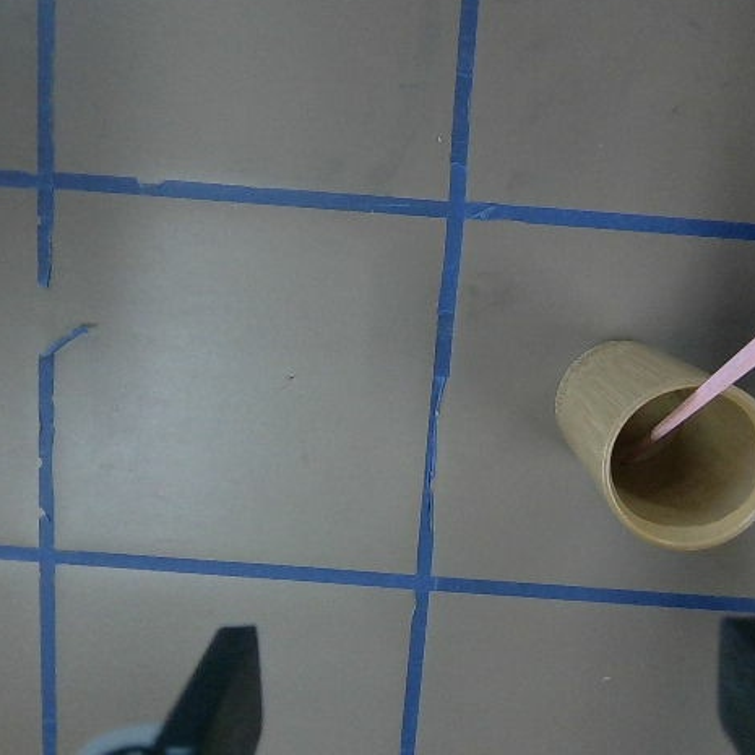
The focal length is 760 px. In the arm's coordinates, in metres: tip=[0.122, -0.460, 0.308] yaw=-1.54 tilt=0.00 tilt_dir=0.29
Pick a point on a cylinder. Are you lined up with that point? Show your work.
Cylinder: at (677, 465)
Going straight down, the gripper lands at: (450, 404)
Error right in the image ~ 0.130 m
Error up in the image ~ -0.032 m
Image right, in the arm's axes = (cos(yaw), sin(yaw)) = (cos(-1.54), sin(-1.54)) = (0.031, -1.000)
Image up, in the arm's axes = (-sin(yaw), cos(yaw)) = (1.000, 0.031)
Move = error right * image right + error up * image up = 0.130 * (0.031, -1.000) + (-0.032) * (1.000, 0.031) = (-0.028, -0.131) m
Target = tip + move = (0.122, -0.460) + (-0.028, -0.131) = (0.094, -0.591) m
Distance to move = sqrt((-0.028)**2 + (-0.131)**2) = 0.134 m
Lined up (within 0.02 m)? 0.134 >= 0.02, so no
